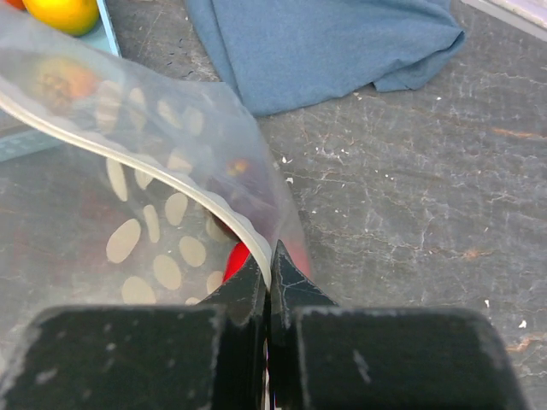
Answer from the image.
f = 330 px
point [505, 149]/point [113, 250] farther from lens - point [505, 149]
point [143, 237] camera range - 14.0 in
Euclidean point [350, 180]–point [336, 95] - 4.2 in
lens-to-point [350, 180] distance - 15.4 in
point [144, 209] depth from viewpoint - 14.1 in
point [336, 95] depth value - 15.9 in
